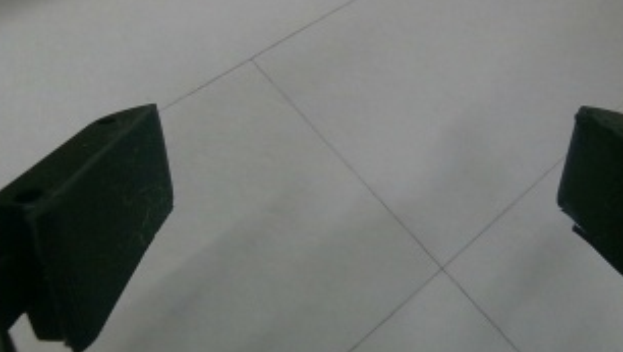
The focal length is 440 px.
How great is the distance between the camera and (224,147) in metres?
0.140

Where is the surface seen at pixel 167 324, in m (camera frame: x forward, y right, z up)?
(0.117, -0.037, -0.038)

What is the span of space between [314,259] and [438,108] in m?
0.065

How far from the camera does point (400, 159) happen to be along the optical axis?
0.137 metres

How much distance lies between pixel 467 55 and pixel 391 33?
2.8 centimetres

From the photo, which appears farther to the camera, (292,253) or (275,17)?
(275,17)

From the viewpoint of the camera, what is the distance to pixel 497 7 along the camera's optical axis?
0.165 meters

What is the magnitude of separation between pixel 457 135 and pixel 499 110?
0.061ft

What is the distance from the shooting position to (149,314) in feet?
0.388

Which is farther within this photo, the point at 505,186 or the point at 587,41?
the point at 587,41

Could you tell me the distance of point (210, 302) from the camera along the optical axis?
119mm

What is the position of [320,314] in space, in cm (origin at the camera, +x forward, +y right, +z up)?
(11.8, 0.3, -3.7)

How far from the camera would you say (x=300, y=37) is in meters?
0.159

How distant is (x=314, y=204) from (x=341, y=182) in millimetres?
11

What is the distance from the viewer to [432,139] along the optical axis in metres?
0.140

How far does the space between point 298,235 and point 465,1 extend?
11.3 cm

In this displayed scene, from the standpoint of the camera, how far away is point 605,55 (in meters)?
0.155

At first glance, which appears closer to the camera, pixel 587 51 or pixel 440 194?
pixel 440 194

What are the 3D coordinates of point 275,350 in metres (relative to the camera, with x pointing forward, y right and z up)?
(0.114, -0.009, -0.045)

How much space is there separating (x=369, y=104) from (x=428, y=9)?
0.051 metres

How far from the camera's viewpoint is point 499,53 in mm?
155
